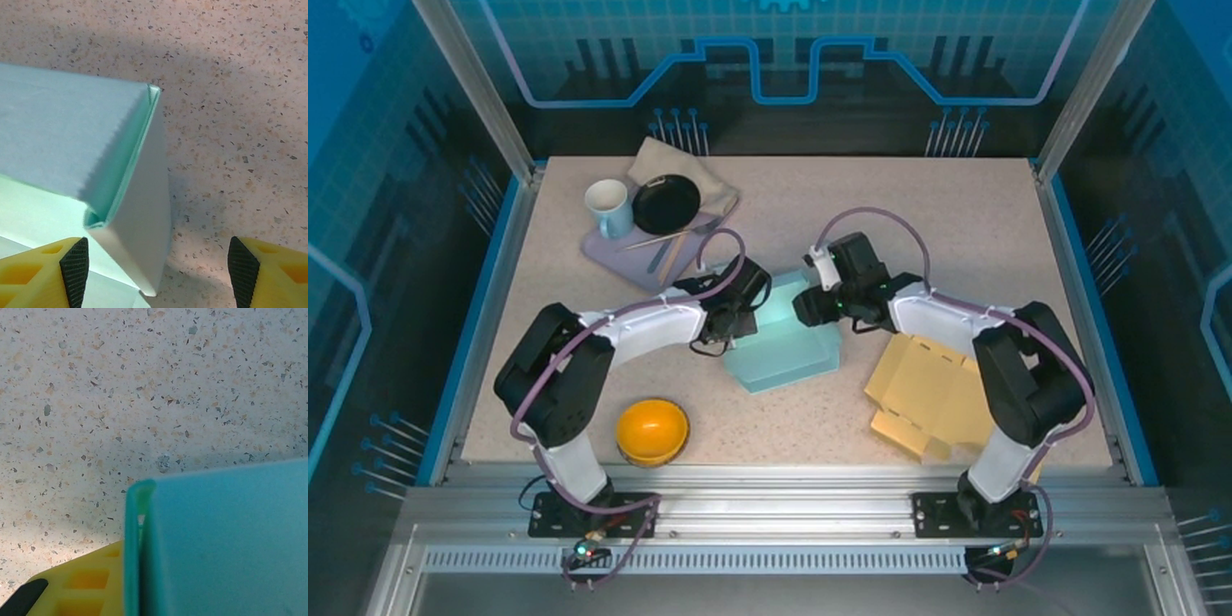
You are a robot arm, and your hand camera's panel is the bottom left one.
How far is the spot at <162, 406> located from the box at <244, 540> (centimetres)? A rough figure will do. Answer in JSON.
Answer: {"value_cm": 8}
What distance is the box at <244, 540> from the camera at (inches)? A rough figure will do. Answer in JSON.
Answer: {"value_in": 5}
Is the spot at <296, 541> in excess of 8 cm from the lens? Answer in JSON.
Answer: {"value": true}
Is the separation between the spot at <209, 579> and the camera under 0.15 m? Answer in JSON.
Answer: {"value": true}
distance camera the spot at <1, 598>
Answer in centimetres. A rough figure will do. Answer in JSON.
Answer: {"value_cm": 12}
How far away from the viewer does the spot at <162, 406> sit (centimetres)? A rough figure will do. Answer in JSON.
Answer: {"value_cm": 13}
